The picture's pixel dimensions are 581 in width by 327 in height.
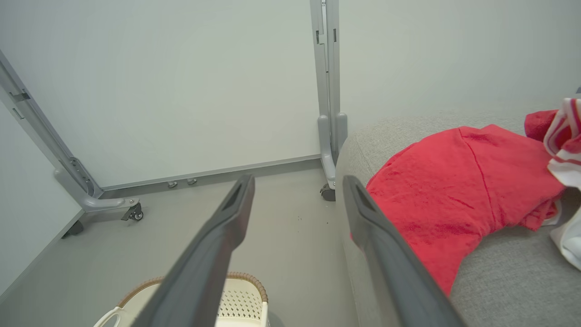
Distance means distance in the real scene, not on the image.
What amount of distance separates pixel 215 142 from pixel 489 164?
0.80 meters

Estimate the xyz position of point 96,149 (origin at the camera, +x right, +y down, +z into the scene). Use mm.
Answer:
(-737, -50, 831)

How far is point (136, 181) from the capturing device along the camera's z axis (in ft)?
3.03

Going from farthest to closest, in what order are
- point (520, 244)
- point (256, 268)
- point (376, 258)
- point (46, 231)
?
point (46, 231)
point (256, 268)
point (520, 244)
point (376, 258)

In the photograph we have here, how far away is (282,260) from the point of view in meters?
0.61

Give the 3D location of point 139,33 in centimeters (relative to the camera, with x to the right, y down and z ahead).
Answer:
(-44.3, -38.0, 64.0)

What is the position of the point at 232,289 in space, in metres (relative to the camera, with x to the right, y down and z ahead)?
(-0.114, 0.253, 0.443)

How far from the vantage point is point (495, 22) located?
0.65m

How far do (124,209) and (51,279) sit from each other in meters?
0.29

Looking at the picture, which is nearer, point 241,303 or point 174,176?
point 241,303

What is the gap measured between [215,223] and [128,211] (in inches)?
36.93

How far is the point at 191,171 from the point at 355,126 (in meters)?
0.67

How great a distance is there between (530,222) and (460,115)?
261 mm

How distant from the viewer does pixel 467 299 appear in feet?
0.58

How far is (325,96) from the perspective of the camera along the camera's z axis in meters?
0.77

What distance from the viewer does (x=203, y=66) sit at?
700 millimetres

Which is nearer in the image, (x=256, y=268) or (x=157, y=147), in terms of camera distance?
(x=256, y=268)

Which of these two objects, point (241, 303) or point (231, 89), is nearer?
point (241, 303)

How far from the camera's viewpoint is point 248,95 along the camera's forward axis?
75.7 cm

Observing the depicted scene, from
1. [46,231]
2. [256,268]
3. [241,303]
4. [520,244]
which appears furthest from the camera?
[46,231]

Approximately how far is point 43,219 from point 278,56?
0.90 m

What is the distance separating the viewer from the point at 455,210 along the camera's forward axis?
18.4cm

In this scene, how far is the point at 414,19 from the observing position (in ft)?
2.12
